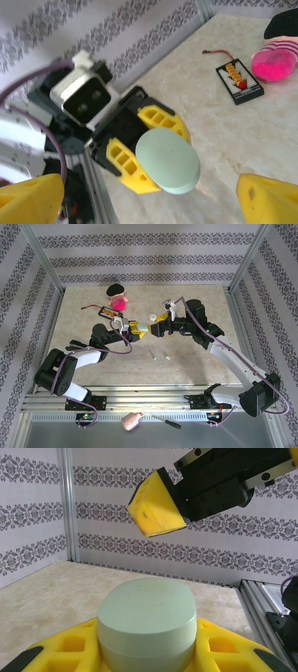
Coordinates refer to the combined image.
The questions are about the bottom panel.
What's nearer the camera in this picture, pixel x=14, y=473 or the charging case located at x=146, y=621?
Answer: charging case located at x=146, y=621
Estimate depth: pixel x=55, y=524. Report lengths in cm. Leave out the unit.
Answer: 73.5
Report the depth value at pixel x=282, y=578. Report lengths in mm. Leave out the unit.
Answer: 665
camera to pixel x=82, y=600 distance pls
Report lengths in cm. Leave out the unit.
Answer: 51.6
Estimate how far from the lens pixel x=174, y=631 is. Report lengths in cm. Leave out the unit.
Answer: 6.4
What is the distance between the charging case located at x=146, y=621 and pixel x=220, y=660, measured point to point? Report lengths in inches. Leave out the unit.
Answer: 1.1
